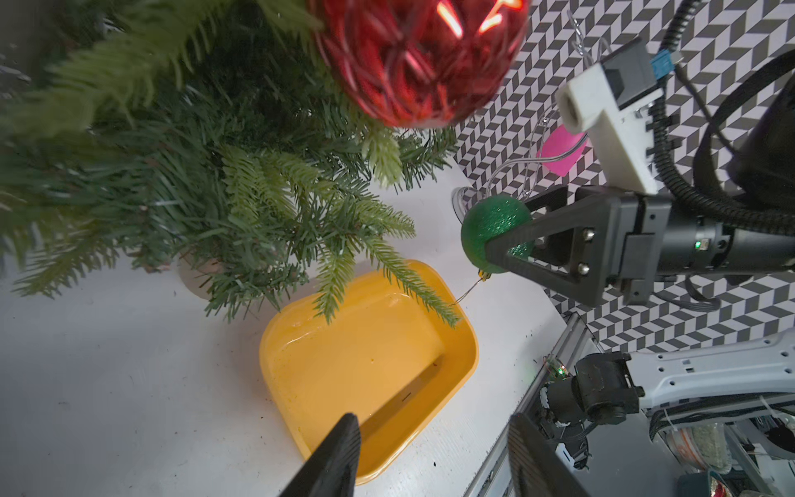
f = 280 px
**For alignment with the glittery green bauble, would you move the gripper left or right? Answer in a sentence.**
To reach the glittery green bauble, the hand has to go right.

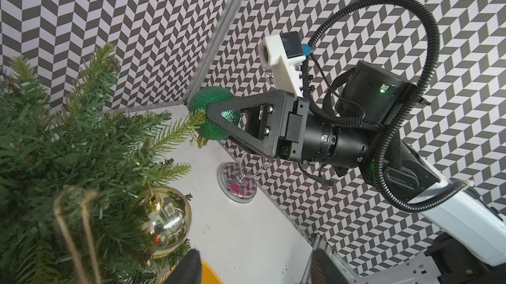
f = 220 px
**For alignment with the glittery green bauble @ (209, 95), would you move the gripper left or right? Answer in a sentence.**
To reach the glittery green bauble @ (209, 95), the hand has to go left.

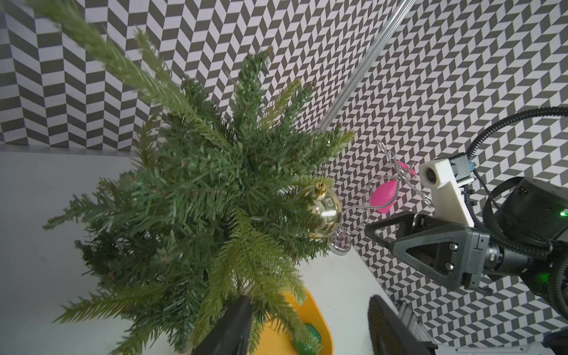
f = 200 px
**For alignment with the shiny gold bauble, would you move the gripper left or right? Answer in a sentence.**
To reach the shiny gold bauble, the hand has to go right.

